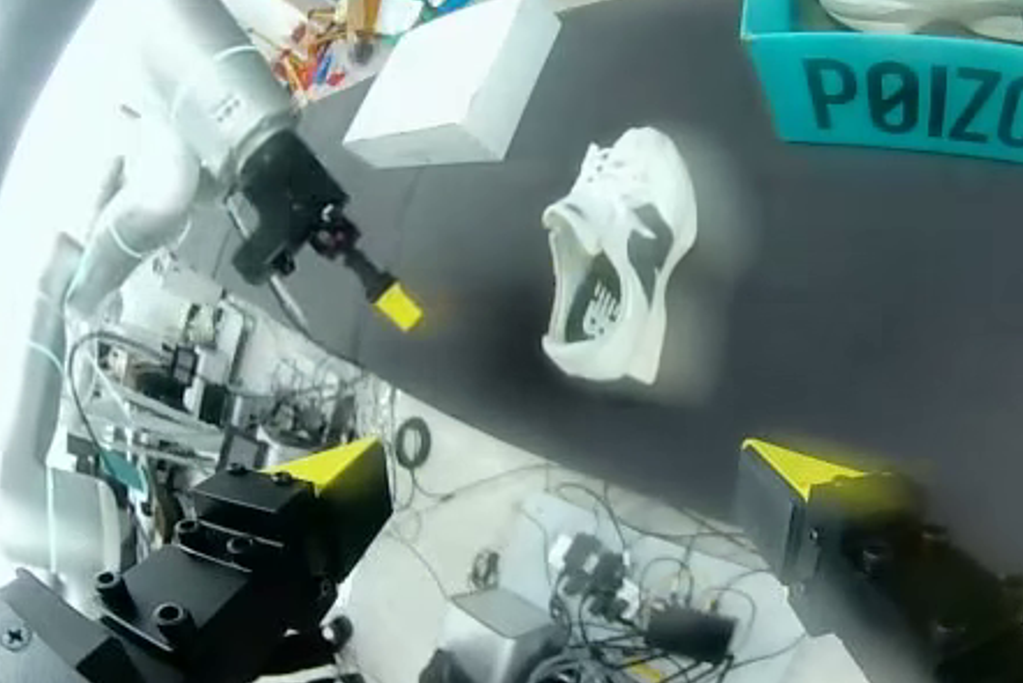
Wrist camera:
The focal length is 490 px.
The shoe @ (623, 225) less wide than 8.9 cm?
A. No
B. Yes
A

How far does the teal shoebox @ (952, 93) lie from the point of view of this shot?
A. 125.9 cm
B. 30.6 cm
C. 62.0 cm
B

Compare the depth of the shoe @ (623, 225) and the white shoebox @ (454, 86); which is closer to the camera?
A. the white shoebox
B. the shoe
B

